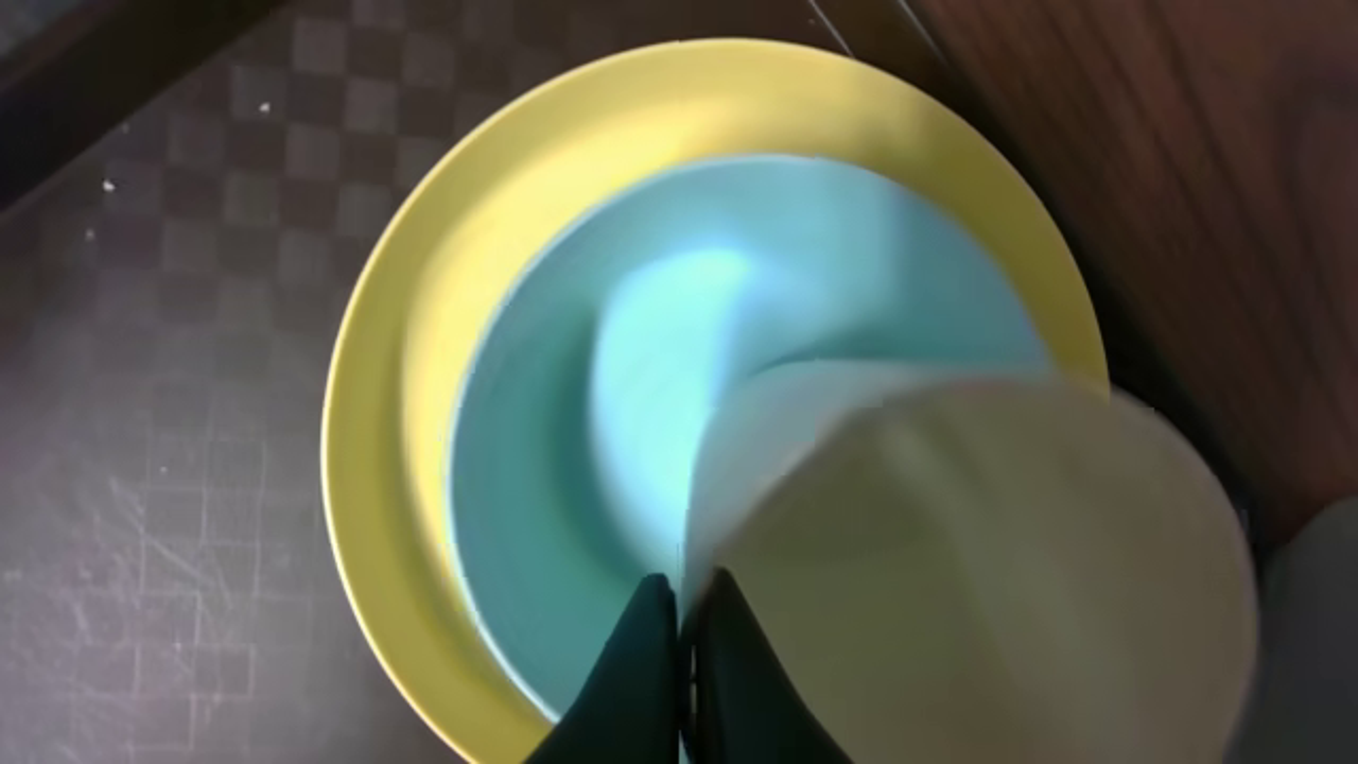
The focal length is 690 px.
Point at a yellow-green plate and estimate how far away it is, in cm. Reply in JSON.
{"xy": [675, 102], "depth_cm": 15.9}
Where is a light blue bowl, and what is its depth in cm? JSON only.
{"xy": [760, 262], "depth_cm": 17.4}
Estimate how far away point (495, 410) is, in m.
0.160
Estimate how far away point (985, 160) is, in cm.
17.3
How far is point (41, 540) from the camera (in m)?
0.157
